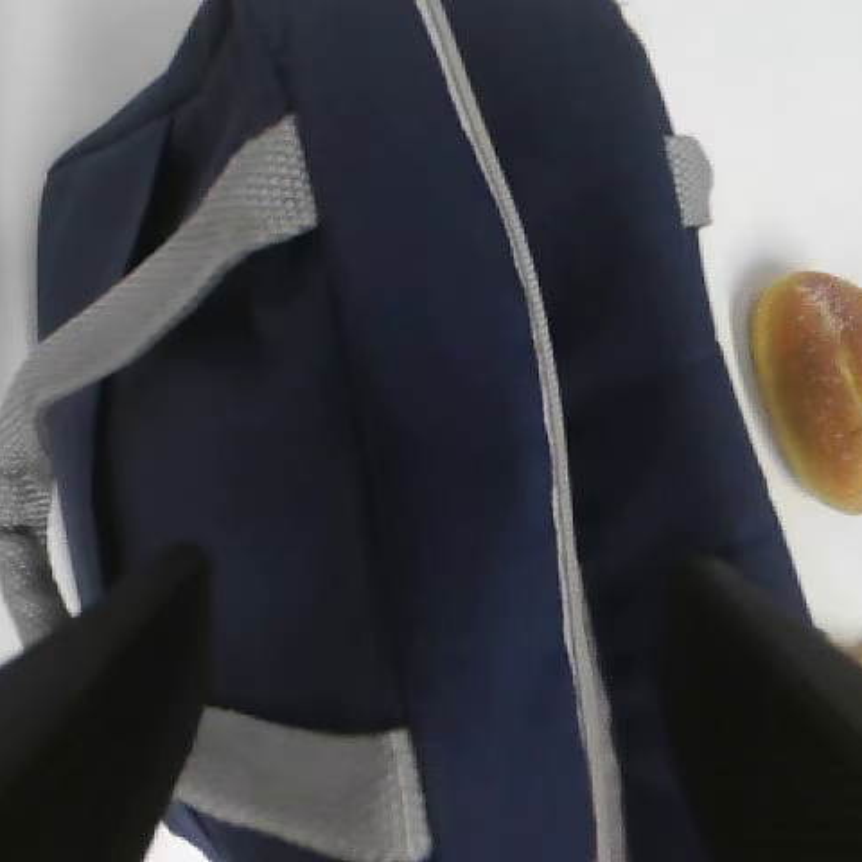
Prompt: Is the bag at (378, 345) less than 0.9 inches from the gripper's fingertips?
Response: Nope

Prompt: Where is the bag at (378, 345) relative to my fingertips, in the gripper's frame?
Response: 0.4 inches to the left, 1.3 inches up and 0.9 inches forward

